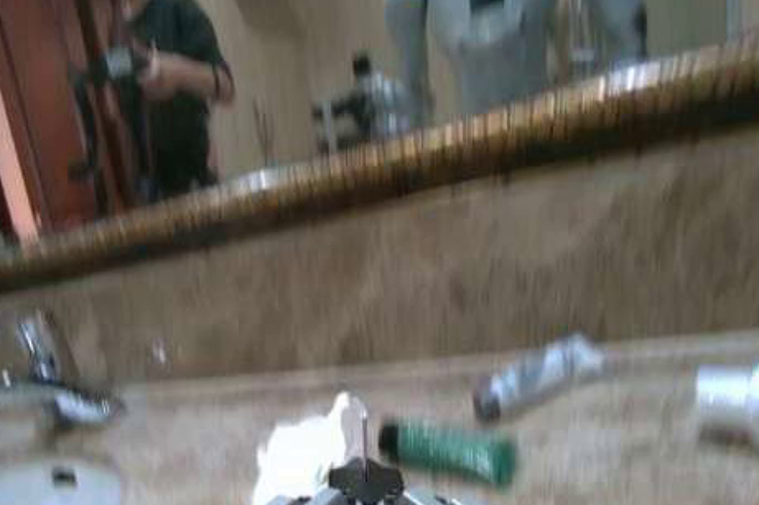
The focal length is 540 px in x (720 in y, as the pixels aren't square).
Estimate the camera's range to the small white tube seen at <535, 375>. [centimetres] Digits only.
44.3
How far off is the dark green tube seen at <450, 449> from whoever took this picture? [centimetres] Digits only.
38.9
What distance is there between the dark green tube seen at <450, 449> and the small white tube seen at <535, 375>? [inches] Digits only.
4.1
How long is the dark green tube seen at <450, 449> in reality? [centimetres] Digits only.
10.1
